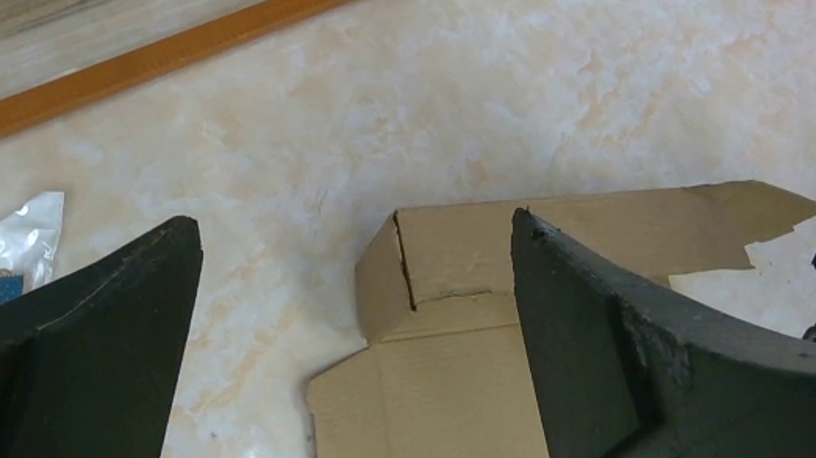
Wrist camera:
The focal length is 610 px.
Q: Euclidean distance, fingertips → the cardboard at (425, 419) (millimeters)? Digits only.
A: 262
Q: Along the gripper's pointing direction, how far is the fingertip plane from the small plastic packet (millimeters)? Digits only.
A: 92
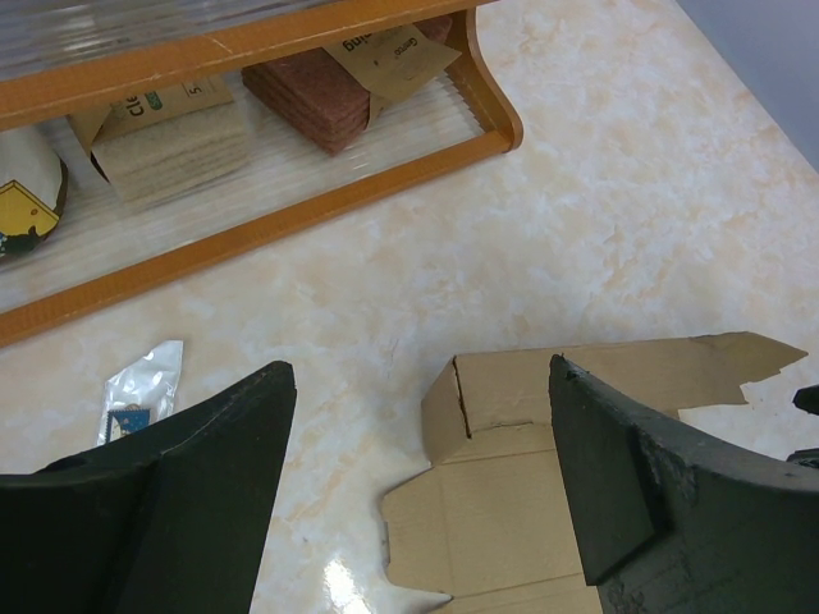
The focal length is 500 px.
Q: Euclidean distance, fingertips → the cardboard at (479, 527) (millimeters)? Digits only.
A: 262
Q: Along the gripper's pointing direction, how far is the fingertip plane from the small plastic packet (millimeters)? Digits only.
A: 92
